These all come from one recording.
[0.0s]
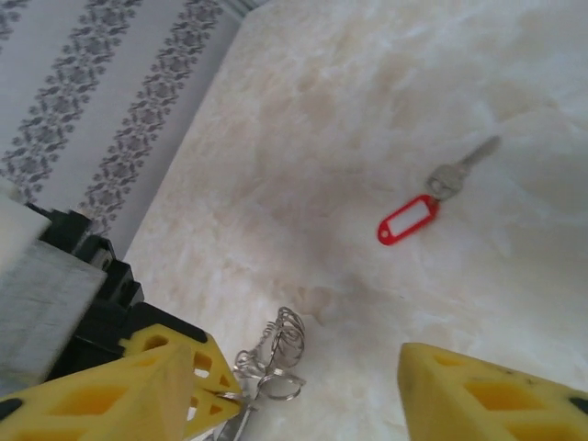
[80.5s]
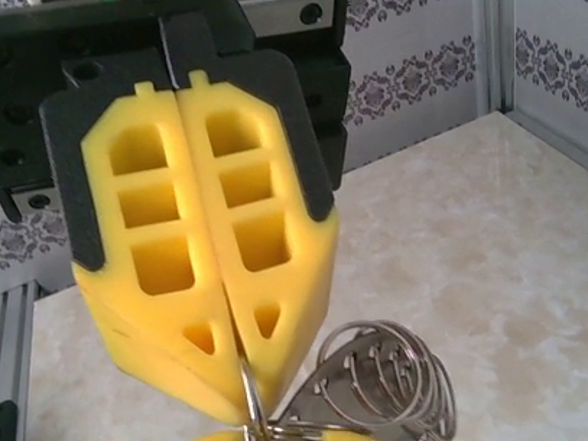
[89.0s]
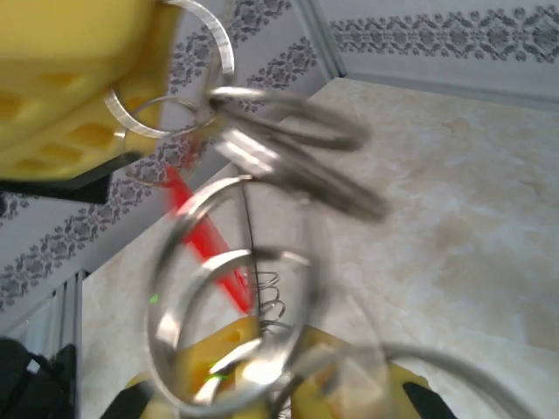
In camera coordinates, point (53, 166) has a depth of 7.9 cm.
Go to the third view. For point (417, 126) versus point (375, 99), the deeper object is point (375, 99).
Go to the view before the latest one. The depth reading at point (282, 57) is 12.1 cm.
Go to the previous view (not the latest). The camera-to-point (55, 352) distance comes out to 67.1 cm.
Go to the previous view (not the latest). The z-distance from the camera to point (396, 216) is 70.9 cm.
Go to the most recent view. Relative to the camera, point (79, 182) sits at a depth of 9.5 cm.
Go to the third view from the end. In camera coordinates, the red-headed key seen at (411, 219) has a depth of 25.0 cm.
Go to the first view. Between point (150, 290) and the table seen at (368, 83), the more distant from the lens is point (150, 290).
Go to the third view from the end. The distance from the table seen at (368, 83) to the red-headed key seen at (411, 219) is 16.7 cm.
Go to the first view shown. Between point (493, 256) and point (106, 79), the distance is 71.0 cm.
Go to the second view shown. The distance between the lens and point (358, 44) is 76.6 cm.
